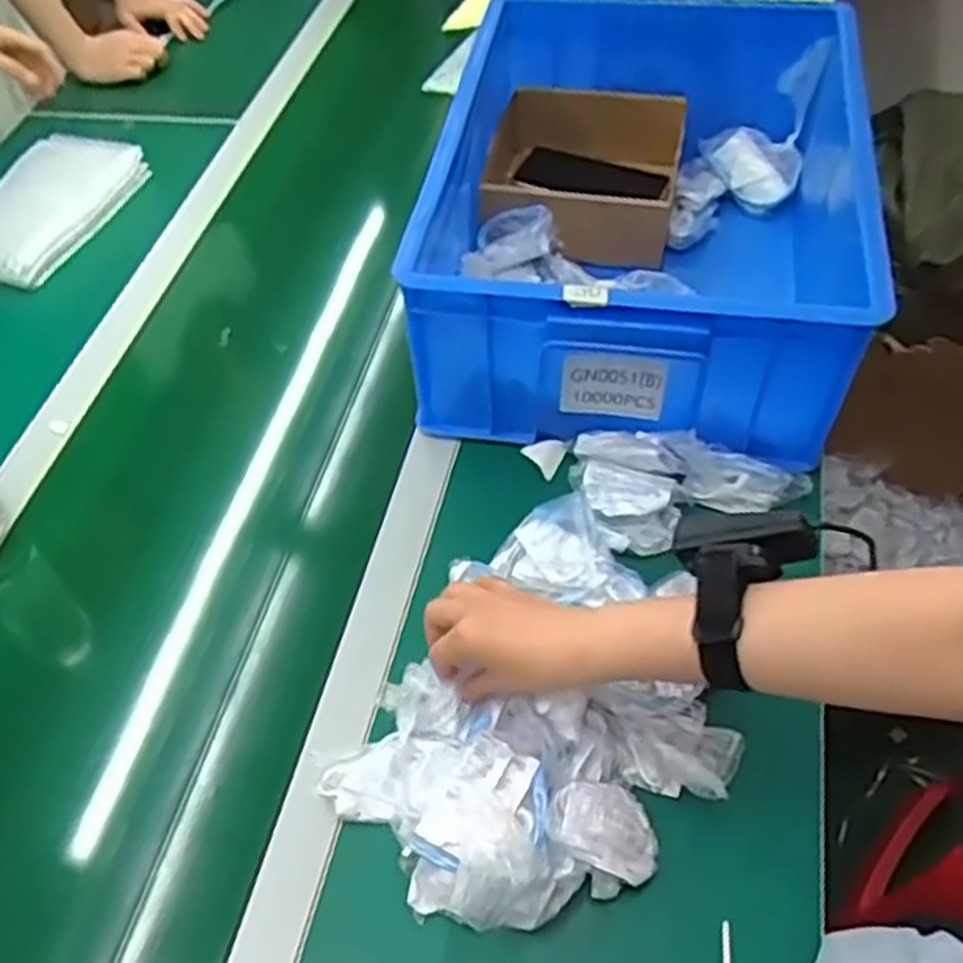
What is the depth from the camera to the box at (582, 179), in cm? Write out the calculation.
Opposite edges: (480, 180), (676, 179)
Real span parallel to the image plane ≈ 20.5 cm
Apparent span = √((676 − 480)² + (180 − 179)²) = 196 px
Focal length ≈ 900 px
Distance = focal length × real span / apparent span = 900 × 20.5 / 196 = 94.1 cm
